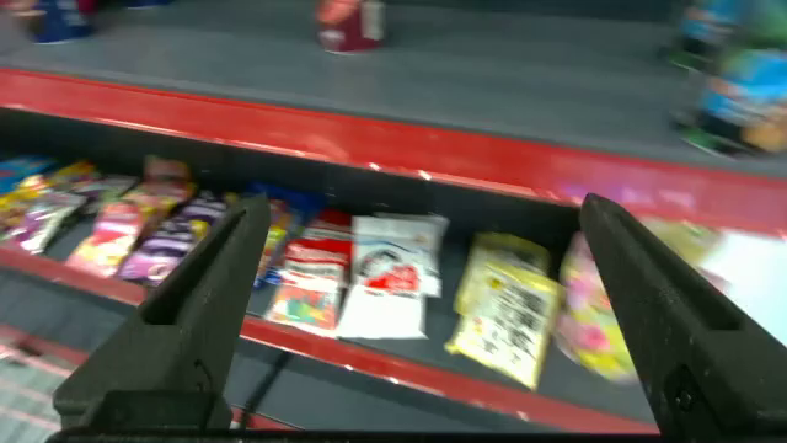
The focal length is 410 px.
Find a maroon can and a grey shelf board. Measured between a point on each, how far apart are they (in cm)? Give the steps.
Maroon can: pixel (351, 19), depth: about 40.6 cm
Grey shelf board: pixel (558, 79), depth: about 38.2 cm
Difference across the image: about 21.0 cm
Depth difference = 40.6 - 38.2 = 2.4 cm
Distance = sqrt(difference across the image^2 + depth difference^2) = sqrt(21.0^2 + 2.4^2) = 21.1 cm
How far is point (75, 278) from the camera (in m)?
0.790
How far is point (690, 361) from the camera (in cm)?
7.7
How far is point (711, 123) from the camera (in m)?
0.281
